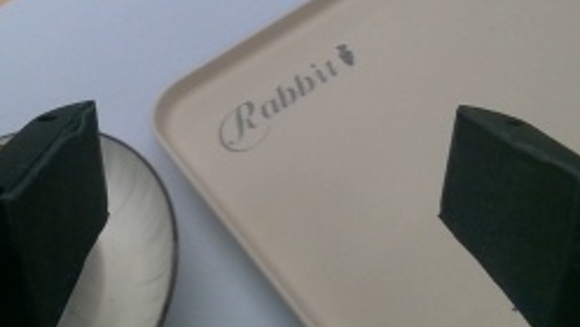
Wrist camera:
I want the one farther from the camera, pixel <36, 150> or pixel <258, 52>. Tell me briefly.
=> Probably pixel <258, 52>.
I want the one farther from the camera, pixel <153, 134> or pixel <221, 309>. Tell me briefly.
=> Probably pixel <153, 134>.
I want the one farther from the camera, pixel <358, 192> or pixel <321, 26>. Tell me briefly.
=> Probably pixel <321, 26>.
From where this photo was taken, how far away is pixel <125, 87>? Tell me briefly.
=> Estimated at 13.1 in.
